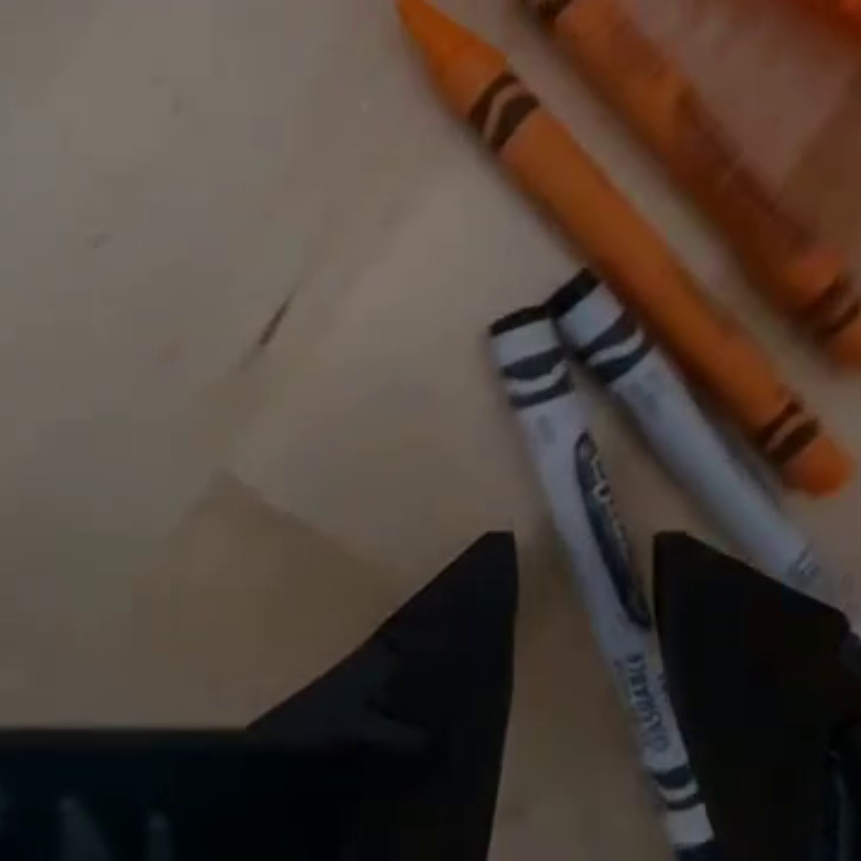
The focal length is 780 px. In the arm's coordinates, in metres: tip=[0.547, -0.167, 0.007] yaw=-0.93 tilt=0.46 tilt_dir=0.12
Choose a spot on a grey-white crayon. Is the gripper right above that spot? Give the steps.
Grey-white crayon: pixel (601, 532)
Where the gripper would land: (591, 572)
Error right in the picture ≈ 0.000 m
Error up in the picture ≈ 0.006 m
Picture right, in the arm's axes = (cos(yaw), sin(yaw)) = (cos(-0.93), sin(-0.93)) = (0.598, -0.802)
Picture up, in the arm's axes = (-sin(yaw), cos(yaw)) = (0.802, 0.598)
Move = error right × picture right + error up × picture up = 0.000 × (0.598, -0.802) + 0.006 × (0.802, 0.598) = (0.005, 0.004) m
New position = tip + move = (0.547, -0.167) + (0.005, 0.004) = (0.552, -0.163) m
Distance to move = √(0.005² + 0.004²) = 0.006 m
Lined up (within 0.02 m)? 0.006 < 0.02, so yes
